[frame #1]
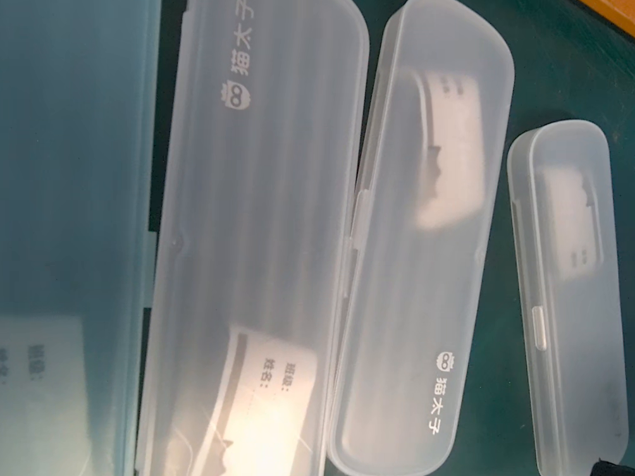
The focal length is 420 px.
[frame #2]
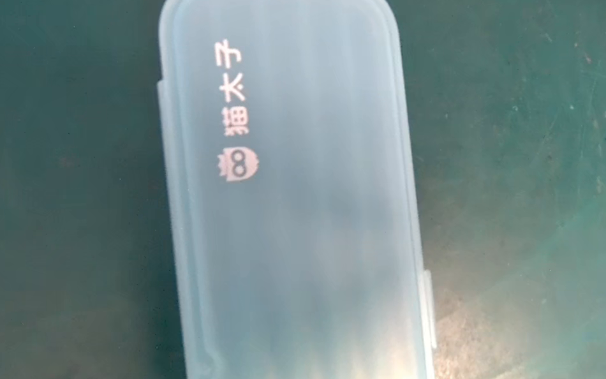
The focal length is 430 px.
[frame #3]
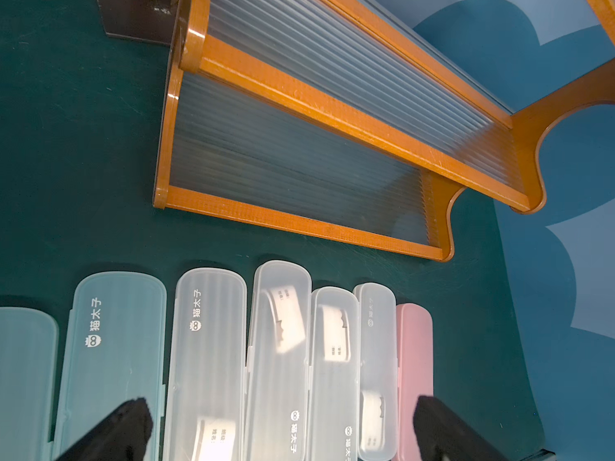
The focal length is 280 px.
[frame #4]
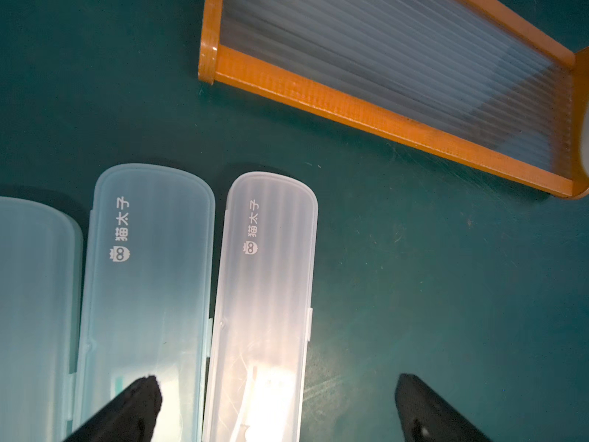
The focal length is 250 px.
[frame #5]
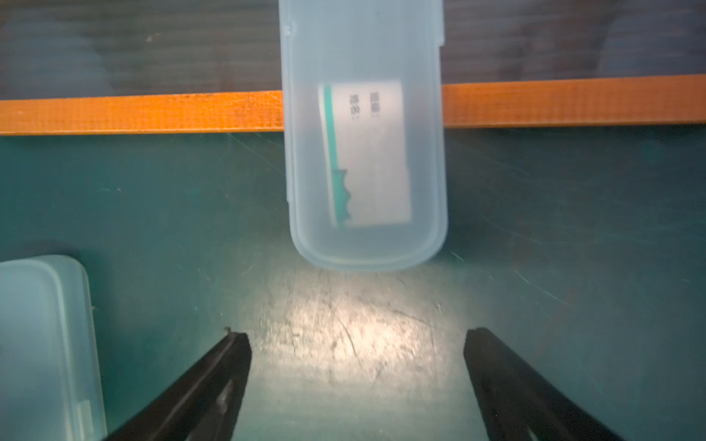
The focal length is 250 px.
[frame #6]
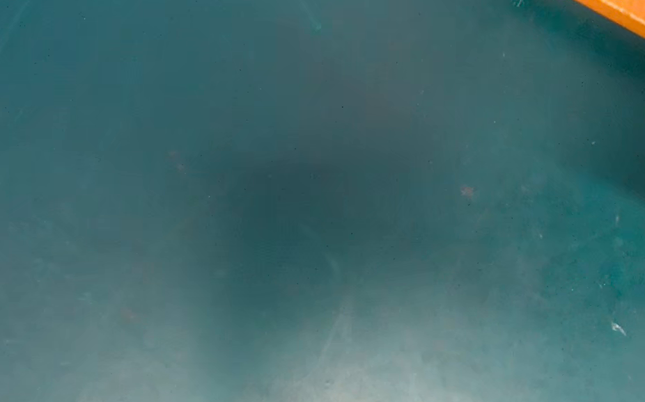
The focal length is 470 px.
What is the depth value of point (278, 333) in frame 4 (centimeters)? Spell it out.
eighteen centimetres

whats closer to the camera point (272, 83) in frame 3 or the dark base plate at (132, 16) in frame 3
point (272, 83) in frame 3

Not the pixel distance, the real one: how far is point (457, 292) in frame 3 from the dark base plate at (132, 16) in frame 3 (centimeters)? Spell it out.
sixty-three centimetres

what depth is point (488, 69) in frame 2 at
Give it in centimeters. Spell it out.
fifteen centimetres

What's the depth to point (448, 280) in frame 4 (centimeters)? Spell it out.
twenty-eight centimetres

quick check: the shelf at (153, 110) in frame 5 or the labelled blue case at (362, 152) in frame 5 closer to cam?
the labelled blue case

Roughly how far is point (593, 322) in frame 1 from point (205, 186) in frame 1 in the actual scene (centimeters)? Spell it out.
twenty-four centimetres

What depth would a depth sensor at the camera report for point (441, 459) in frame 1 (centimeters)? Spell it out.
twenty centimetres

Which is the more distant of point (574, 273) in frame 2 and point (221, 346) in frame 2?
point (574, 273) in frame 2

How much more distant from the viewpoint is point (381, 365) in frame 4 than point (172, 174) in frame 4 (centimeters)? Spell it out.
seven centimetres

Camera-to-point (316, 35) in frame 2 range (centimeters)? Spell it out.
thirteen centimetres

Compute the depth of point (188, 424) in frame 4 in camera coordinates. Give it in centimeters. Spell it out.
sixteen centimetres

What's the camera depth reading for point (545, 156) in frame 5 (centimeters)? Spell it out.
fifteen centimetres

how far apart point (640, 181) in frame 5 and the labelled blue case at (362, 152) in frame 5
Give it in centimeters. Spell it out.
sixteen centimetres

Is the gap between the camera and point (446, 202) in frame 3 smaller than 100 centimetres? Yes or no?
yes

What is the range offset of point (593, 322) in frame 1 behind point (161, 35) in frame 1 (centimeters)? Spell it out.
nine centimetres

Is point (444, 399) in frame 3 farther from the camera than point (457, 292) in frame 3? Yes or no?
no

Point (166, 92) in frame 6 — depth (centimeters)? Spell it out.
seventeen centimetres

